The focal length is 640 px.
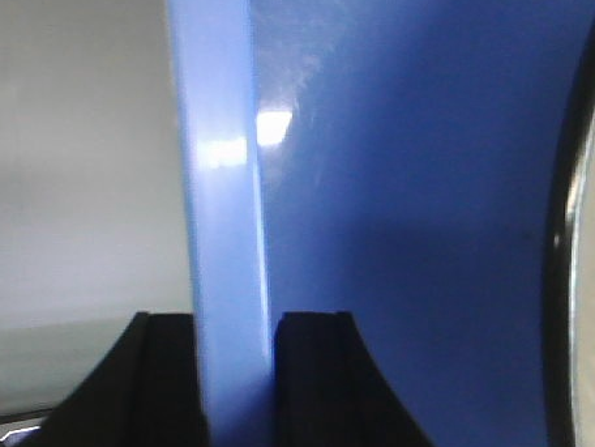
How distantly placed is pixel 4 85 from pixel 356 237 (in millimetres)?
986

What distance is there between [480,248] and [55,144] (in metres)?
0.99

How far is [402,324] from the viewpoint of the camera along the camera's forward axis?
184 mm

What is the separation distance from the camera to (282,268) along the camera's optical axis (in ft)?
0.54

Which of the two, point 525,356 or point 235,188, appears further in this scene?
point 525,356

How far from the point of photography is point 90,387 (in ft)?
0.28

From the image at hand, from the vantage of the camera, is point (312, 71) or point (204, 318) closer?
point (204, 318)

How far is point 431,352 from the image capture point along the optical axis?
18.4cm

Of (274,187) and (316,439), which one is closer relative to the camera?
(316,439)

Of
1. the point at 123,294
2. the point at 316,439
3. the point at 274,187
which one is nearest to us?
the point at 316,439

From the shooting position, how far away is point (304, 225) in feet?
0.58

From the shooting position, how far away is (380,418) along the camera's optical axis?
8.4 centimetres

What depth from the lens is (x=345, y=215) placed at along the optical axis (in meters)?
0.18

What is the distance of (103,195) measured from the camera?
107.9cm

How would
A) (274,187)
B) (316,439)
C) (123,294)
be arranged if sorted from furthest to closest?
(123,294) → (274,187) → (316,439)

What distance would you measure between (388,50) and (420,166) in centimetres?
3.4

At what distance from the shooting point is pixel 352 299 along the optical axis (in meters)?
0.18

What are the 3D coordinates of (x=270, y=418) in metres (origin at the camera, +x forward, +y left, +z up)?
(0.094, 0.004, -0.028)

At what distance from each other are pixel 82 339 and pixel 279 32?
929 millimetres

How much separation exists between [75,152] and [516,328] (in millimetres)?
1002

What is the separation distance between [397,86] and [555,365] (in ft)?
0.31

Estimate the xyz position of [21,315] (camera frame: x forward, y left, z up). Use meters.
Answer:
(0.931, 0.406, -0.136)

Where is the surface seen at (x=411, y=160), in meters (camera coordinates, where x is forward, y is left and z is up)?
(0.185, -0.032, 0.018)
